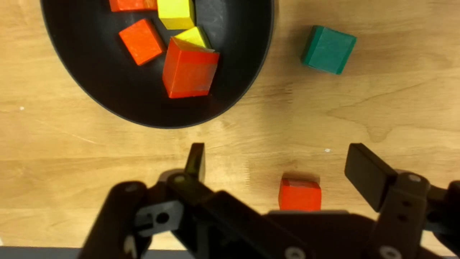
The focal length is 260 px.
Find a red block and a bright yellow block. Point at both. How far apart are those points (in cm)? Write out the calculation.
Red block: pixel (191, 62), depth ≈ 20.7 cm
Bright yellow block: pixel (176, 10), depth ≈ 22.2 cm
Gap in the image plane ≈ 5.0 cm
Depth gap = 22.2 - 20.7 = 1.5 cm
Distance = √(gap in the image plane² + depth gap²) = √(5.0² + 1.5²) = 5.2 cm
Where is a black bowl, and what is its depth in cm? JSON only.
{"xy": [123, 85], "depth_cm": 24.5}
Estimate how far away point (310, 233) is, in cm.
8.5
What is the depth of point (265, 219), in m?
0.082
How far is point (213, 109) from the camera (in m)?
0.219
